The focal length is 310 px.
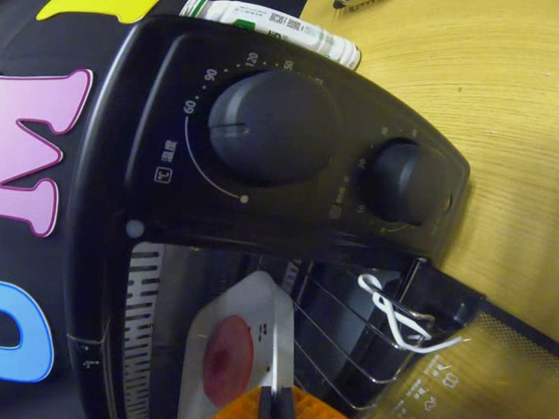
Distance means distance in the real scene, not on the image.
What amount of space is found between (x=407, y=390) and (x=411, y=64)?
0.311 metres

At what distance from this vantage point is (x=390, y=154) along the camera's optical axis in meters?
0.112

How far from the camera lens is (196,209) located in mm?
84

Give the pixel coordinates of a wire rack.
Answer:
[342,341]

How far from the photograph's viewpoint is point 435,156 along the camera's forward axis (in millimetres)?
113

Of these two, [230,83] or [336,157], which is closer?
[230,83]

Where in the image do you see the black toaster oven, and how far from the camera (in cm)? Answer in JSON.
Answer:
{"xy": [160, 104], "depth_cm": 7.3}

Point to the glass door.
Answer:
(514, 391)

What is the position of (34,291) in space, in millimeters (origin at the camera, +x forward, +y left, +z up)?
(449, 496, -158)

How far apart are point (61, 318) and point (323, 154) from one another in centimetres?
66.0

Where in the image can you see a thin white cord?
(409, 323)

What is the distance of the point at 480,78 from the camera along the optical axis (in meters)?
0.171

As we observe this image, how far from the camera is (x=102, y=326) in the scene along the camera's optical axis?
7.4 cm

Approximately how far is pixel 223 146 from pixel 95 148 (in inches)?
1.34

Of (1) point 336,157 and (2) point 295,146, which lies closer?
(2) point 295,146

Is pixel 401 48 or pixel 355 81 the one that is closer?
pixel 355 81

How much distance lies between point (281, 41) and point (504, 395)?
0.218 meters

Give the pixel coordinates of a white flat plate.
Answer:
(243, 309)

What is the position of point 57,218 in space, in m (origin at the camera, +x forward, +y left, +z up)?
(0.473, 0.420, 0.003)

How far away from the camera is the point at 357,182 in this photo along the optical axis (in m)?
0.111

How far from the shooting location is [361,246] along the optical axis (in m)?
0.123

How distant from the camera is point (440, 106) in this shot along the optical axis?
203 mm
